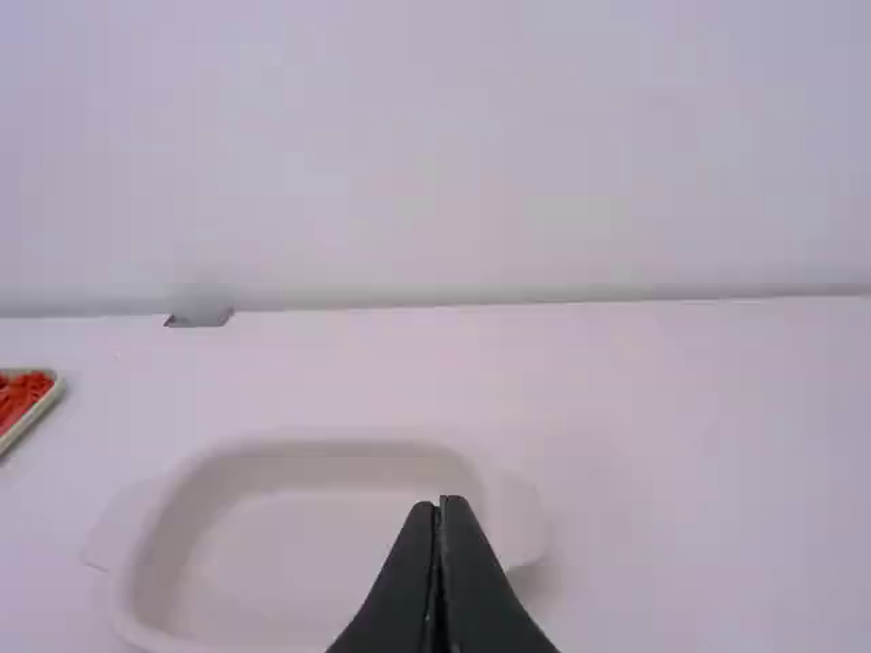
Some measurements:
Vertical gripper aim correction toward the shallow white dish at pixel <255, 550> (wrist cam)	Down.
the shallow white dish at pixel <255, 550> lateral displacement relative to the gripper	Left by 11.0 cm.
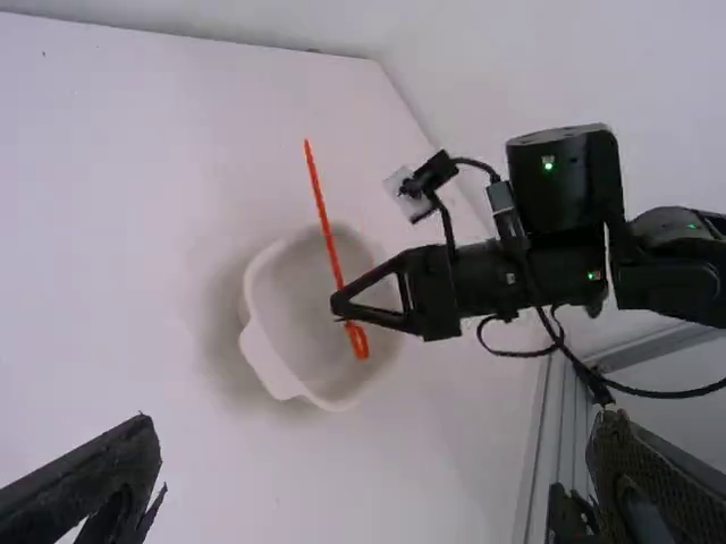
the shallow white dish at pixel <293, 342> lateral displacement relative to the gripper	Left by 7.0 cm.
